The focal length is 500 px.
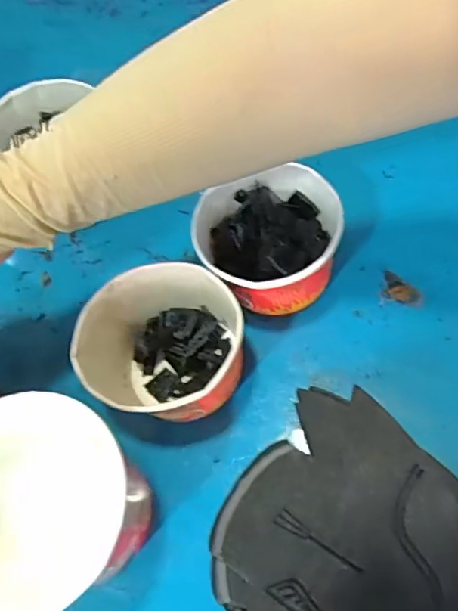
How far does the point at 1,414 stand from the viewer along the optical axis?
350mm

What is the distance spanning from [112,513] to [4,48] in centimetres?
61.2

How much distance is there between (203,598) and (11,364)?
0.258m

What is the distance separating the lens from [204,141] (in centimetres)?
28.2

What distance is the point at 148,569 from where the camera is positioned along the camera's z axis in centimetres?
38.8

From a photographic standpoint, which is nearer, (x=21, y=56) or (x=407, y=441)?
(x=407, y=441)

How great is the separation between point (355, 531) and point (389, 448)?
6.2 centimetres

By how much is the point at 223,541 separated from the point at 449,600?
155 millimetres

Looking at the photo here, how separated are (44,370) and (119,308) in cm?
10.5

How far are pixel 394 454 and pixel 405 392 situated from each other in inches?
3.04

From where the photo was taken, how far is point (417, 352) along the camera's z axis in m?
0.418

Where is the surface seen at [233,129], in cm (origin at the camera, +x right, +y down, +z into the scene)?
(0.5, -9.4, 27.8)

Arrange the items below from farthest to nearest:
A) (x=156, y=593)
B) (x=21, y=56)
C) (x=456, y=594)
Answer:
(x=21, y=56) → (x=156, y=593) → (x=456, y=594)

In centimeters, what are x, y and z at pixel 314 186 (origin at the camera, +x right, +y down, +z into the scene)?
(7.6, -10.1, 42.6)

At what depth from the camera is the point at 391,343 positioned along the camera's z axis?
1.400ft

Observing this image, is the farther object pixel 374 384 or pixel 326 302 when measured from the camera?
pixel 326 302

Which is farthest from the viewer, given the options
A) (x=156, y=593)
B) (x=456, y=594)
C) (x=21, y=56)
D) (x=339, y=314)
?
(x=21, y=56)

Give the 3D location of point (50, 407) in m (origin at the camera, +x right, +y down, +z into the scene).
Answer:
(-0.111, 0.068, 0.349)

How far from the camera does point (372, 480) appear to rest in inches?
13.31

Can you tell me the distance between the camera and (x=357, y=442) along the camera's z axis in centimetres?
35.0

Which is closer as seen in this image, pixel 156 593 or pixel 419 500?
pixel 419 500

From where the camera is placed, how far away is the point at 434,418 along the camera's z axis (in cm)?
38.8

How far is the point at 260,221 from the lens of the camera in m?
0.442
